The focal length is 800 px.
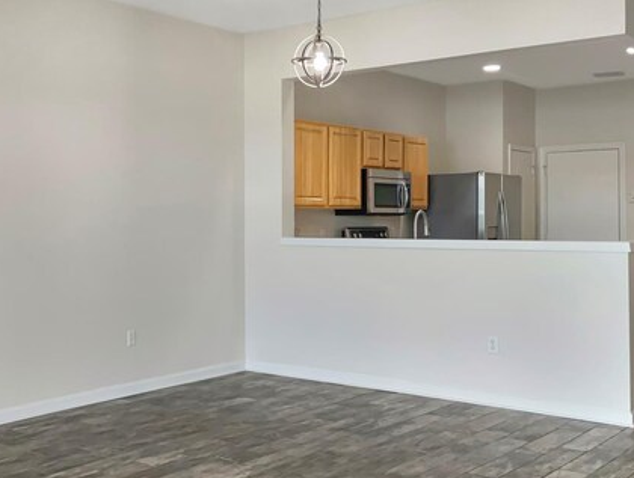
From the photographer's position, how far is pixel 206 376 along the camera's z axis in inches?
246

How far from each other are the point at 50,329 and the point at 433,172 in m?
5.28

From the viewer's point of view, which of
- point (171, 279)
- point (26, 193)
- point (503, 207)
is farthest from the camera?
point (503, 207)

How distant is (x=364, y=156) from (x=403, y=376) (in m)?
2.43

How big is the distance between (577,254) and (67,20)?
143 inches

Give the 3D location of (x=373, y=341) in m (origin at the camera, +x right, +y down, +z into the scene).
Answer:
(0.42, 0.77, 6.04)

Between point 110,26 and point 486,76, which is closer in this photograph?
point 110,26

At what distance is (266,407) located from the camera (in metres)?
5.30

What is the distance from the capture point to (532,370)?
17.5 ft

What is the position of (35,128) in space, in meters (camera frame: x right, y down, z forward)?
(-1.80, -0.71, 5.02)

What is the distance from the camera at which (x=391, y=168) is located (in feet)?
26.0

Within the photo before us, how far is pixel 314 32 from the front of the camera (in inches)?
248

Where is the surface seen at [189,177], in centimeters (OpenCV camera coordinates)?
(-99, -48, 617)

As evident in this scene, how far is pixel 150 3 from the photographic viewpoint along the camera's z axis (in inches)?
221

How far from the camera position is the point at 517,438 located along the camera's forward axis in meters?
4.65

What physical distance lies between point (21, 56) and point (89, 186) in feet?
3.12

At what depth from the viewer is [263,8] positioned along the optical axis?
5.77m

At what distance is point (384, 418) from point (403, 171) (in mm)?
3552

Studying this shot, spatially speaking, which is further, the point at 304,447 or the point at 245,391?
the point at 245,391

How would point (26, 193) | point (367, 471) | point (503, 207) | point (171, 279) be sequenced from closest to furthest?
point (367, 471) → point (26, 193) → point (171, 279) → point (503, 207)

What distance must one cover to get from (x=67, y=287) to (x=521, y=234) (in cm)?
547

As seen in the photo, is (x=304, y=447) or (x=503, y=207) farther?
(x=503, y=207)

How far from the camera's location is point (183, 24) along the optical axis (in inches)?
240
